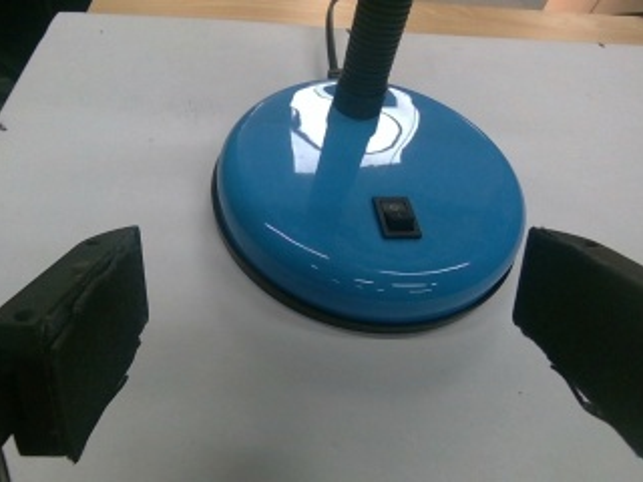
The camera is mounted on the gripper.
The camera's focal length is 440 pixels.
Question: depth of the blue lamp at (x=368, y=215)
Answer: Roughly 0.177 metres.

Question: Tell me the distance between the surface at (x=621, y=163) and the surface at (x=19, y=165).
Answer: Estimated: 0.331 metres.

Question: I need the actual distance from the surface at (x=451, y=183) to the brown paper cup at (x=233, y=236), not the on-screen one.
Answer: I can't spot any brown paper cup.

